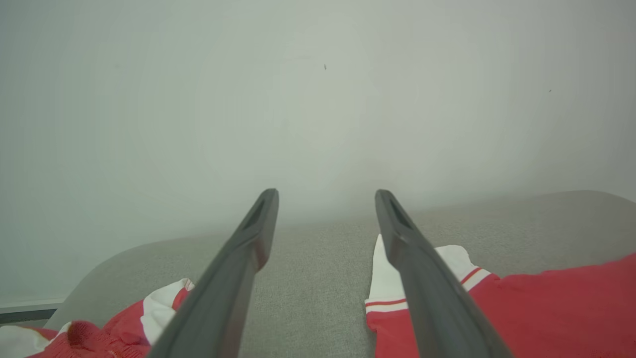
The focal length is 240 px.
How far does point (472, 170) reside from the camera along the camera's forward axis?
63.0 centimetres

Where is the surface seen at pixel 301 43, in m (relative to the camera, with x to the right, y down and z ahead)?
(-0.033, -0.269, 0.434)

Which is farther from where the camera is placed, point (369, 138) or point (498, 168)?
point (498, 168)

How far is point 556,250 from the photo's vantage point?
1.116 ft

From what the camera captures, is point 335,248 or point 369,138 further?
point 369,138

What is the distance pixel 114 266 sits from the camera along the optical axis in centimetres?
35.2

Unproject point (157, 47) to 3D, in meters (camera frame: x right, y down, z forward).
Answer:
(-0.278, -0.242, 0.397)

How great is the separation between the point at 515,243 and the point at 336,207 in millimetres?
356

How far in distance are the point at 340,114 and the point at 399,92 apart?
0.135m

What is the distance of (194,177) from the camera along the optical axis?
50.2 centimetres

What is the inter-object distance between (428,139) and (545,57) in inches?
13.05

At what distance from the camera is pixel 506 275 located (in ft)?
0.985

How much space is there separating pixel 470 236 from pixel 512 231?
0.080 m

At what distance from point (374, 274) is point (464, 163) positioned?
1.548ft

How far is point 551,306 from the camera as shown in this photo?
254mm

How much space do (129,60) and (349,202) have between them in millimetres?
519

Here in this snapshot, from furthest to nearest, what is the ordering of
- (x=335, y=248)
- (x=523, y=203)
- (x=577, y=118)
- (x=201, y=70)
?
(x=577, y=118), (x=523, y=203), (x=201, y=70), (x=335, y=248)

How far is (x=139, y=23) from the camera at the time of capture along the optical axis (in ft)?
1.238

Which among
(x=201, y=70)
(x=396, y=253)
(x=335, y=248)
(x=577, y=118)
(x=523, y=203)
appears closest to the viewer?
(x=396, y=253)

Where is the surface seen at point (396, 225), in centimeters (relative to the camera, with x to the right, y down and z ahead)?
(2.7, 1.3, 8.5)

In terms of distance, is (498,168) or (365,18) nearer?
(365,18)

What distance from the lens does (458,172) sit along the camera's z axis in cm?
62.4

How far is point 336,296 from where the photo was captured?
278mm
